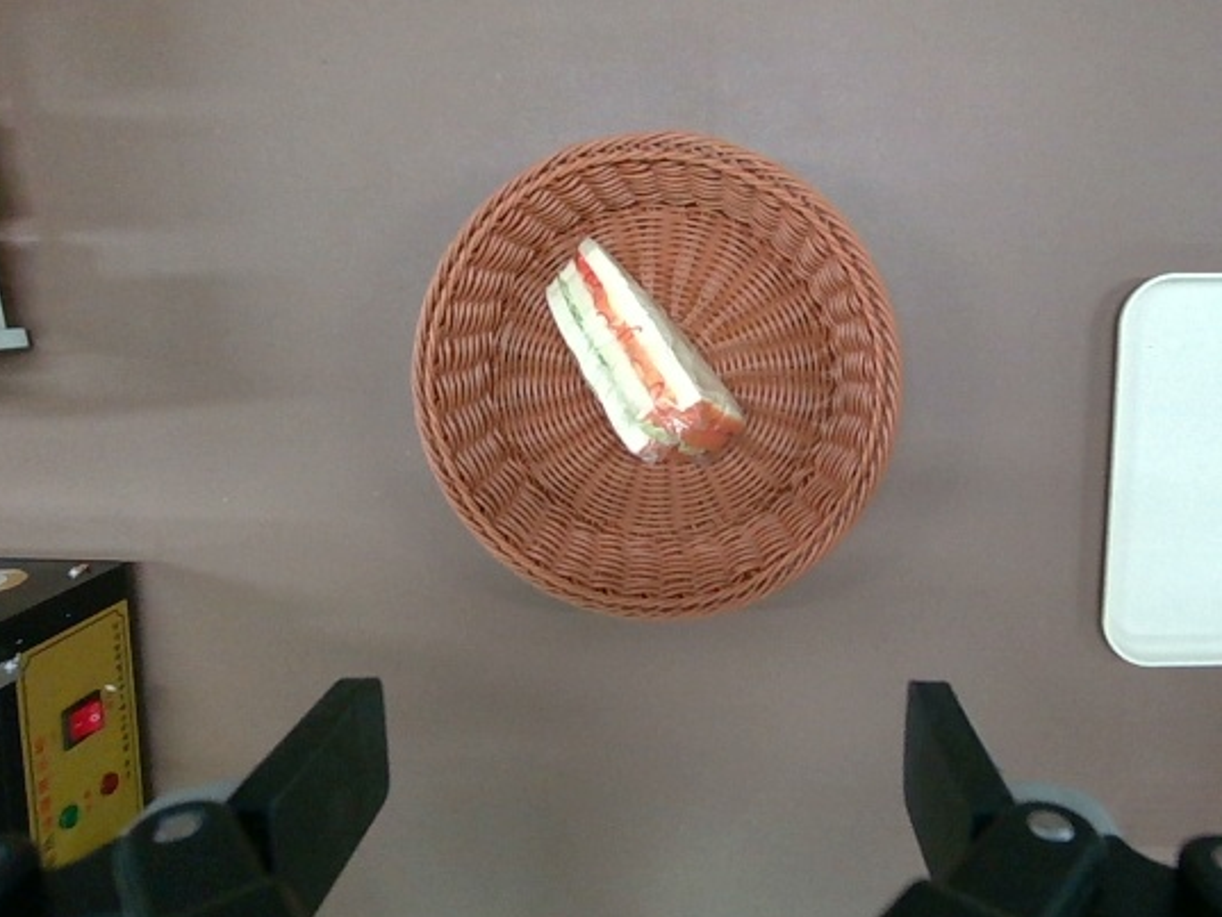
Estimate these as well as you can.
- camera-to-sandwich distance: 0.476 meters.
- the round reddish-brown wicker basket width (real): 0.292 meters.
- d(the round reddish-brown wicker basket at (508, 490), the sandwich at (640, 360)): 0.154 meters.
